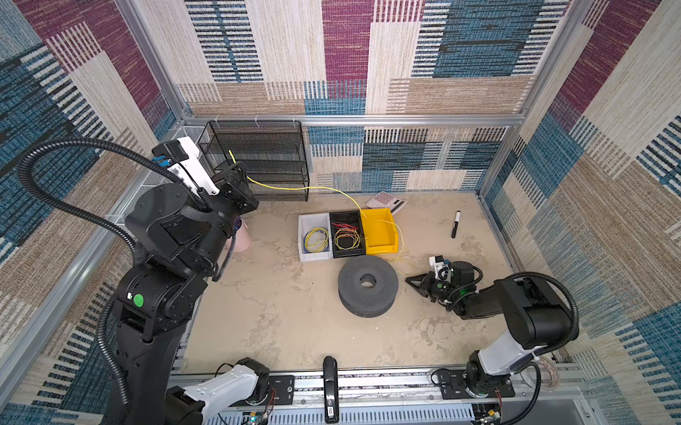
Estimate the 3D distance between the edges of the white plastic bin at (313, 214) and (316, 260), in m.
0.190
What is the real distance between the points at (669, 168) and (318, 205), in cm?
101.5
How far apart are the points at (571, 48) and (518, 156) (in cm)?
35.5
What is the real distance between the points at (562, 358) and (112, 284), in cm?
128.6
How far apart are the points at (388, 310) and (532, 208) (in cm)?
62.7
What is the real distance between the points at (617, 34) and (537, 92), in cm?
24.9
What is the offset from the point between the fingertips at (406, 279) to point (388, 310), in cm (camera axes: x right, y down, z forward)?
-6.8, 9.4, -4.0
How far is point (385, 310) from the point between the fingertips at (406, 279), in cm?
13.1
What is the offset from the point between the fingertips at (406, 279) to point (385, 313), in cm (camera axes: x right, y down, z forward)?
-7.9, 10.3, -4.3
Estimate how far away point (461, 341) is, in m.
0.828
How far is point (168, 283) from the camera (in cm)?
32.0
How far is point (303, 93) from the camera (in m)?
0.914
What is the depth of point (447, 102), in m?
0.956
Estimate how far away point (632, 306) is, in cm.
62.5
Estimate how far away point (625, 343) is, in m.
0.645
